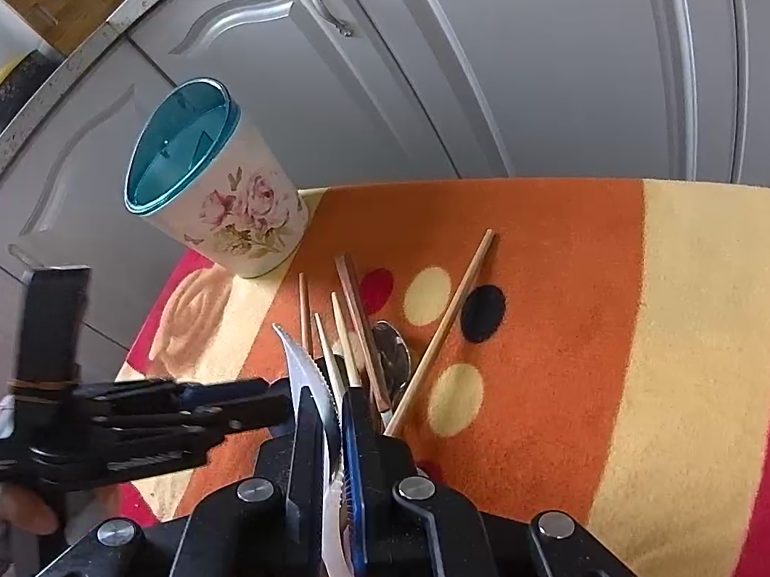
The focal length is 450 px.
the wooden chopstick at pixel x=347, y=275 depth estimate: 29 centimeters
the cup real width: 10 centimeters
estimated depth of the cup: 30 centimeters
lens-to-cloth at pixel x=658, y=361 distance: 17 centimeters
